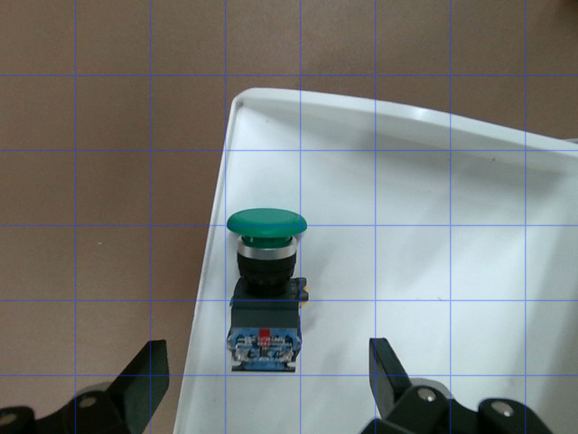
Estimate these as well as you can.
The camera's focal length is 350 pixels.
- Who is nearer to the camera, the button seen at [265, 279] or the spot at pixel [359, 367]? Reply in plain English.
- Pretty sure it's the button seen at [265, 279].
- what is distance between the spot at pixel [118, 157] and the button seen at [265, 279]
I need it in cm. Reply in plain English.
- The distance is about 16.9 cm.
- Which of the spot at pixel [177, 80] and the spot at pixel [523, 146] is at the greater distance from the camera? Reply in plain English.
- Farther: the spot at pixel [177, 80]
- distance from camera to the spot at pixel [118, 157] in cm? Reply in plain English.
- The camera is 26.1 cm from the spot at pixel [118, 157].
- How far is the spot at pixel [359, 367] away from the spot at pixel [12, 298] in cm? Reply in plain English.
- Just about 27.9 cm.
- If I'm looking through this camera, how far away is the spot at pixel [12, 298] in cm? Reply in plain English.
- Estimated at 28.1 cm.
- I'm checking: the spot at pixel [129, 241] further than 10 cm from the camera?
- yes
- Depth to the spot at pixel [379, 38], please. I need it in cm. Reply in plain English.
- Depth: 24.8 cm.
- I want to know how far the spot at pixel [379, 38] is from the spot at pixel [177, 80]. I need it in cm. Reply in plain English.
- Close to 14.9 cm.
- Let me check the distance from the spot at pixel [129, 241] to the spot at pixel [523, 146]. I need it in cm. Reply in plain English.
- Straight line: 26.4 cm.
